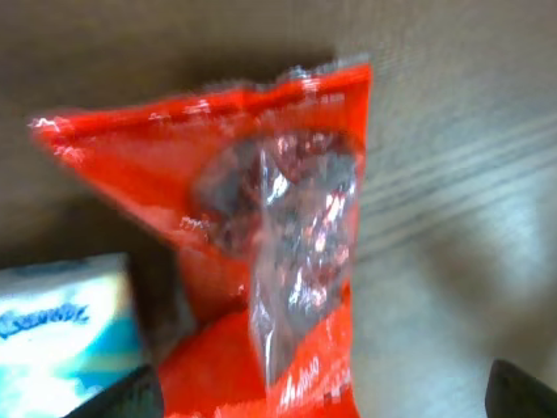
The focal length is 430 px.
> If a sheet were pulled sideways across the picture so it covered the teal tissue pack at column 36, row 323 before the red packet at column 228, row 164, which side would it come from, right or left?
left
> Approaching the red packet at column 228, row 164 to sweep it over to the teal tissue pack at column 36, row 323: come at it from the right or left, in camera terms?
right
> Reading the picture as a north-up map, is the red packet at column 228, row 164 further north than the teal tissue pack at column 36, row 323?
yes
